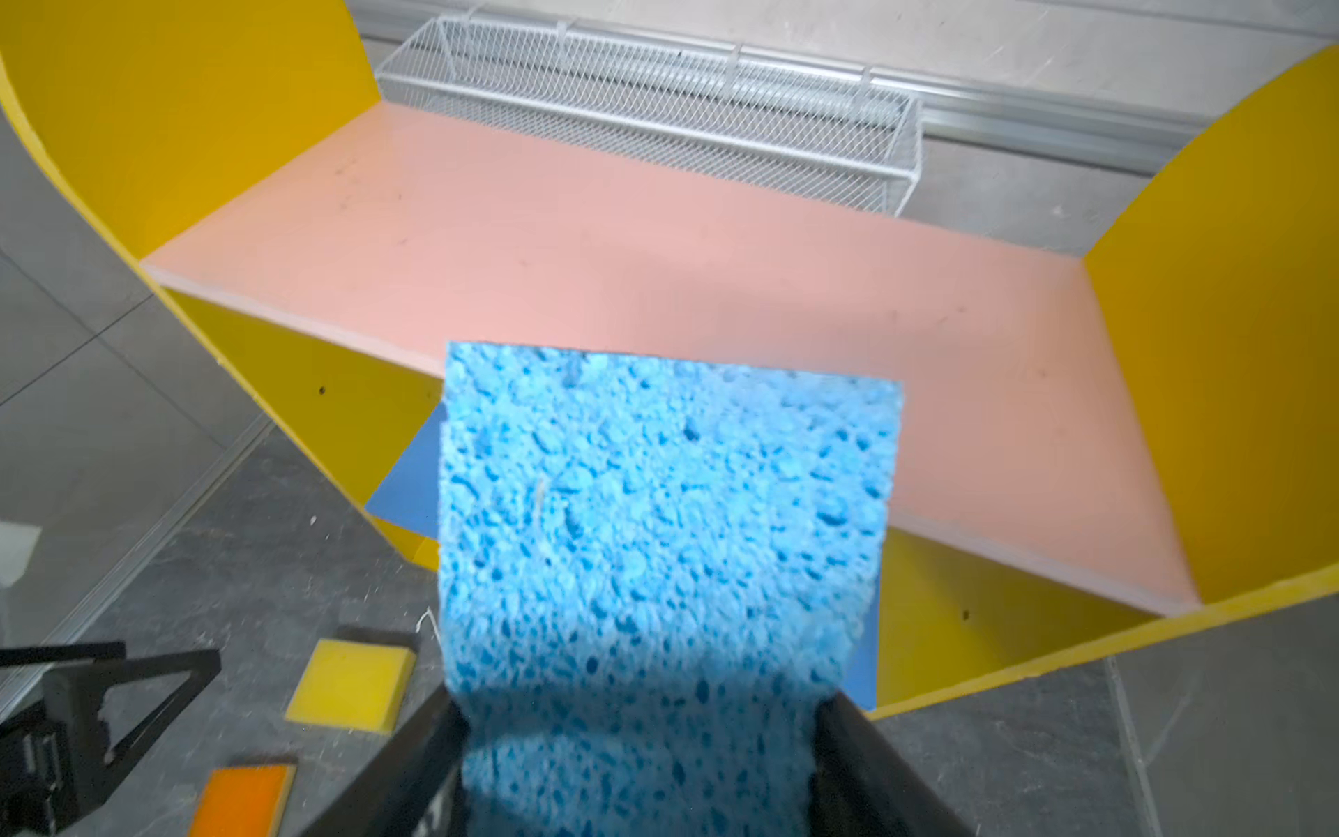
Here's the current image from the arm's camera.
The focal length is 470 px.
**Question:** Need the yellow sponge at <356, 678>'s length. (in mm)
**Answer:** 104

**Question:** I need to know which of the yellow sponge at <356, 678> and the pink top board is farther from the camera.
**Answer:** yellow sponge

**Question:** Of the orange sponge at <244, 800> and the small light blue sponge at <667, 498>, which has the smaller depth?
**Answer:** small light blue sponge

